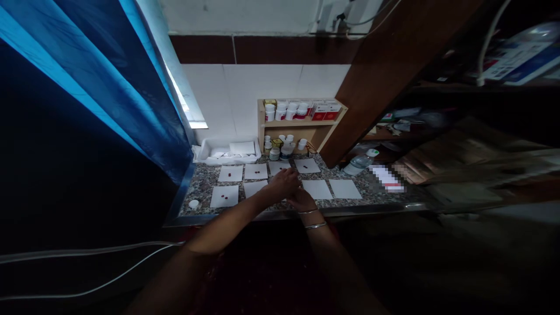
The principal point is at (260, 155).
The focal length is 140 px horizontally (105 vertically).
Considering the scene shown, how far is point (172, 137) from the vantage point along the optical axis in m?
0.629

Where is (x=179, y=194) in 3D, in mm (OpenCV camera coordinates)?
(-306, 194, 523)

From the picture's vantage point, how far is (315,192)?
1.723 ft

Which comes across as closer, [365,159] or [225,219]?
[225,219]

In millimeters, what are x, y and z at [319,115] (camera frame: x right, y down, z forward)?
(214, -195, 503)

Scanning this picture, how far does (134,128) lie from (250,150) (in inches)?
17.30

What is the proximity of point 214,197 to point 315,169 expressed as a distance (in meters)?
0.440

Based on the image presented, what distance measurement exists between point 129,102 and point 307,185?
0.715m

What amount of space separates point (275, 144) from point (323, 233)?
443 millimetres

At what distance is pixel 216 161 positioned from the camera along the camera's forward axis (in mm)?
611

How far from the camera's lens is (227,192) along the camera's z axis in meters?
0.521

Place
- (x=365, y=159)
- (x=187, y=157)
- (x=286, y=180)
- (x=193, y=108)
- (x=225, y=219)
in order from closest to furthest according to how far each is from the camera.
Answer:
(x=225, y=219) → (x=286, y=180) → (x=365, y=159) → (x=193, y=108) → (x=187, y=157)

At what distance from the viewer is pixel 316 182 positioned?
56.0 centimetres

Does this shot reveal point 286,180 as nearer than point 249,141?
Yes

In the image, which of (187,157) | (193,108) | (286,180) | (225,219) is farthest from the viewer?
(187,157)

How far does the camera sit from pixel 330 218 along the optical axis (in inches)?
27.48

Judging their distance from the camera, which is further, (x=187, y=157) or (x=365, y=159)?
(x=187, y=157)

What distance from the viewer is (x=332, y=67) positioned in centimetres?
44.8

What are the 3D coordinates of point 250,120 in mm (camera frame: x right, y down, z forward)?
(-43, -211, 617)

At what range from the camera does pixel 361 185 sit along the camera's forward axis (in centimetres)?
55.7

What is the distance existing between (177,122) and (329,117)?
568mm

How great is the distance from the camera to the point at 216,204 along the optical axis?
19.33 inches

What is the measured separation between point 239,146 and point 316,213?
0.477 metres
